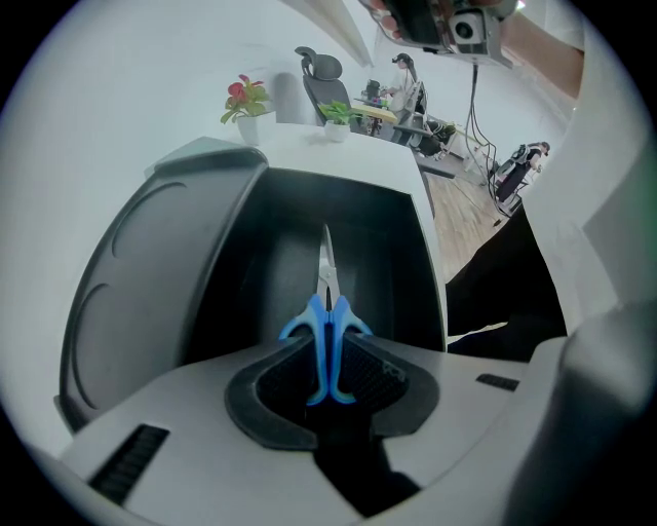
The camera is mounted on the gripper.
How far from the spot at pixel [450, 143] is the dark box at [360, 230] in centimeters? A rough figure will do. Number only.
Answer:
358
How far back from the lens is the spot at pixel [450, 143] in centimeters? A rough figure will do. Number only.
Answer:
199
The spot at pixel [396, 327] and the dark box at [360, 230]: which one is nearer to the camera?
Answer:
spot at pixel [396, 327]
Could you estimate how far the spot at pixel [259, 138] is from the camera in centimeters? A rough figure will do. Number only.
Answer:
27
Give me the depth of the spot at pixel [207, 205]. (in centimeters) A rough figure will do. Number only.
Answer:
9
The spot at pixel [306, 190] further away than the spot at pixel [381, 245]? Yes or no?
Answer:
No
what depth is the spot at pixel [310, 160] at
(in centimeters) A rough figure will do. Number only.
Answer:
25
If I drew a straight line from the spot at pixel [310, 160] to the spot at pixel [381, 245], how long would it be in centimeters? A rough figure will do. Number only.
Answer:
21
